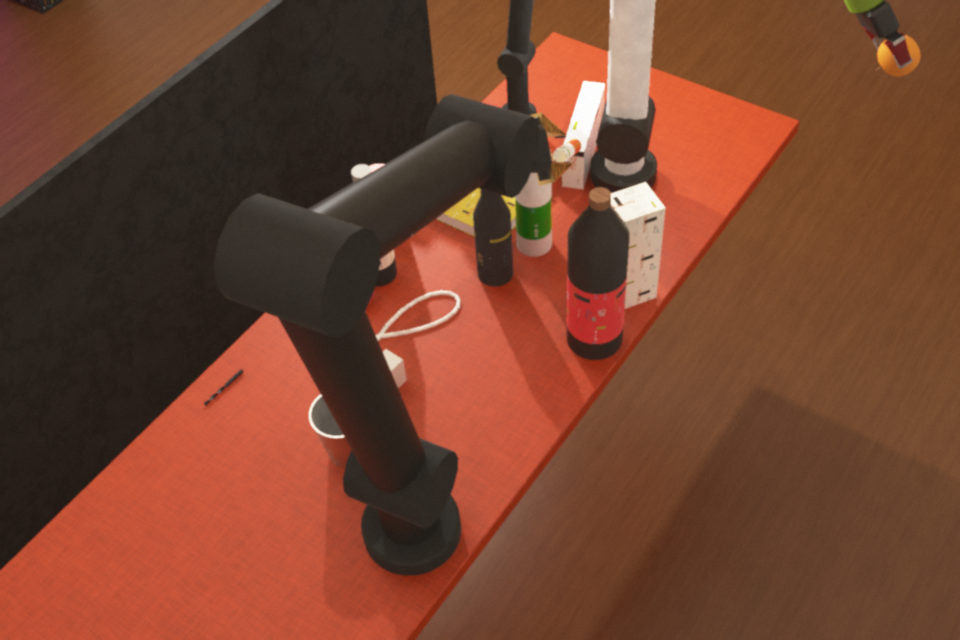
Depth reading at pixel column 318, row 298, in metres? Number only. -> 0.98
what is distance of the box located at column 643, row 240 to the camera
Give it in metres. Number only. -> 1.71
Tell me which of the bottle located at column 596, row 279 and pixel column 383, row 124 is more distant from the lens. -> pixel column 383, row 124
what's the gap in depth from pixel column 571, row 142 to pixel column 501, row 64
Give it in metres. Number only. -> 0.32
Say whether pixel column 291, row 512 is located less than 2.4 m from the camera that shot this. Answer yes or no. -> yes
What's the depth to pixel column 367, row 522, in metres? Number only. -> 1.55
